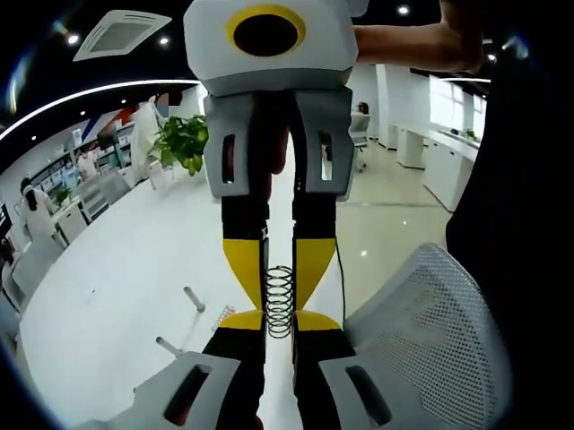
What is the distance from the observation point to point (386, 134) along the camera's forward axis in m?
3.718

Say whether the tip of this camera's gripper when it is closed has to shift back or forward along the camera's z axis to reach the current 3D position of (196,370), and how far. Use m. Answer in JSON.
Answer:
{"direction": "back", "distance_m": 0.069}

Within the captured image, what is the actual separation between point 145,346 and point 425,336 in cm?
39.6

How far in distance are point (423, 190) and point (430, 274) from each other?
2.947 m

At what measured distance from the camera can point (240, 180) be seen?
0.093 metres

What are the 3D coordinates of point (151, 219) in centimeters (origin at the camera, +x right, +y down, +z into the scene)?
(-47.8, -1.8, 57.2)

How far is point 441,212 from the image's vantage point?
1.755m

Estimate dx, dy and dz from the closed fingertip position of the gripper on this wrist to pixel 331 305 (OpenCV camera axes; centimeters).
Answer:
(7.3, 6.8, 15.4)

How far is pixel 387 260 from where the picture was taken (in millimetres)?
1354

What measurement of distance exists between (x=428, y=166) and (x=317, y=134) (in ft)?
10.119

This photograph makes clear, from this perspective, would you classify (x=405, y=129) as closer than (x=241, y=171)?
No

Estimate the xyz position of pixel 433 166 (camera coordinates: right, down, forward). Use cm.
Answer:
(216.8, -82.9, 198.4)

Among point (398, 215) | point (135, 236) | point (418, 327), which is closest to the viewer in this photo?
point (418, 327)

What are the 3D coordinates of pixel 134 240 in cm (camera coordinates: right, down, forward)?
(-46.7, 5.3, 46.8)

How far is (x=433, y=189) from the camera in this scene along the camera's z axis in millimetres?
2051

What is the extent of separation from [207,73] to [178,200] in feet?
2.367

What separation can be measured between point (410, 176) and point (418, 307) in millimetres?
3382

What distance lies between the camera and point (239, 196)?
0.095 metres

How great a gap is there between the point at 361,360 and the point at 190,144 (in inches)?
31.54

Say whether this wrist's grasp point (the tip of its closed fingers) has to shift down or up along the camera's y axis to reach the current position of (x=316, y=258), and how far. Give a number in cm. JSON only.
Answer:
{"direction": "up", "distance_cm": 4.1}

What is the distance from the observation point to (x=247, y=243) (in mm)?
96

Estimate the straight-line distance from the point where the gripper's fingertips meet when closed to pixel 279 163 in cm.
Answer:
9.7

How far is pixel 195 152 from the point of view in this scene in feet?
2.228

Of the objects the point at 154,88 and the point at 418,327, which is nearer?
the point at 418,327

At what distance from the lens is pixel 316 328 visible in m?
0.082

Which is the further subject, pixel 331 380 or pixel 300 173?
pixel 300 173

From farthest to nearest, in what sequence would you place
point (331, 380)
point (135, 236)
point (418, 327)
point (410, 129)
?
point (410, 129)
point (135, 236)
point (418, 327)
point (331, 380)
